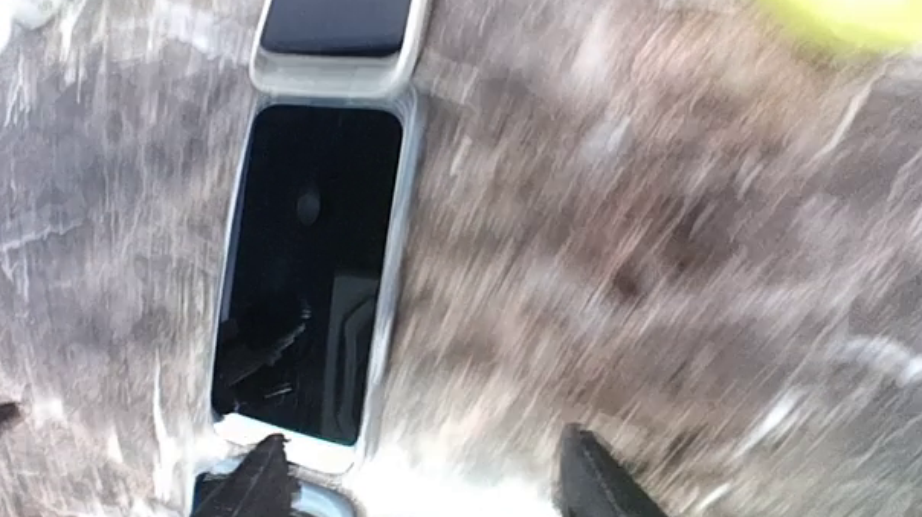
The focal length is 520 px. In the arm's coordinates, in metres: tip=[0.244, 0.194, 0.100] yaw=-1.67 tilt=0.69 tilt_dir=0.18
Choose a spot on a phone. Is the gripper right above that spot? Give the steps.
Phone: at (319, 215)
Spot straight below the gripper: (484, 389)
Gap right in the picture ≈ -0.062 m
Gap up in the picture ≈ 0.066 m
Picture right, in the arm's axes = (cos(yaw), sin(yaw)) = (cos(-1.67), sin(-1.67)) = (-0.099, -0.995)
Picture up, in the arm's axes = (-sin(yaw), cos(yaw)) = (0.995, -0.099)
Move = gap right × picture right + gap up × picture up = -0.062 × (-0.099, -0.995) + 0.066 × (0.995, -0.099) = (0.072, 0.055) m
New position = tip + move = (0.244, 0.194) + (0.072, 0.055) = (0.316, 0.249) m
Distance to move = √(0.072² + 0.055²) = 0.091 m
Lined up (within 0.02 m)? 0.091 ≥ 0.02, so no
